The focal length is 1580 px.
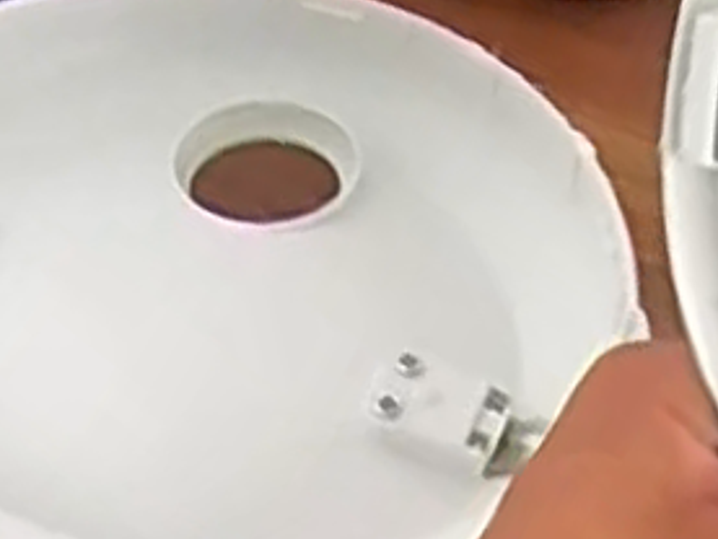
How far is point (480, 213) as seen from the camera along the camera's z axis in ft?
1.27

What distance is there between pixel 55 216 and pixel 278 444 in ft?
0.27

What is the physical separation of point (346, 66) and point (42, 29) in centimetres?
7.9

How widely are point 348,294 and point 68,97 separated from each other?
90 mm

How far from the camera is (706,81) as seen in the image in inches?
9.87

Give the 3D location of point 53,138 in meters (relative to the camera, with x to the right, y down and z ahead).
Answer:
(-0.077, -0.033, 0.395)

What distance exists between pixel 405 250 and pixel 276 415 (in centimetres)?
5.3

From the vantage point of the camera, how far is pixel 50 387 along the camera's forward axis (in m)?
0.37

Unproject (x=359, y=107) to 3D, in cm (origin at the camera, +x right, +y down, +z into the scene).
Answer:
(0.0, -4.1, 40.9)

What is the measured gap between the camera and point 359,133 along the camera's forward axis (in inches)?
15.95

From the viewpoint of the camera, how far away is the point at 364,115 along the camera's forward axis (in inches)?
16.08

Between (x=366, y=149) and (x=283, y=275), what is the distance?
4.3cm

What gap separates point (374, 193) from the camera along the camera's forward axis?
398mm

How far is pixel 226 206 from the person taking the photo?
406 millimetres

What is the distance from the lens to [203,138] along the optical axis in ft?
1.32

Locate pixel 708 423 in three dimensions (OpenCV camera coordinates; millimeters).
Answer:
(58, 26, 269)

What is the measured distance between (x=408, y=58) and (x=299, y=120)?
0.03m

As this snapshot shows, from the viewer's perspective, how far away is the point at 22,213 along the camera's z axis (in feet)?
1.27
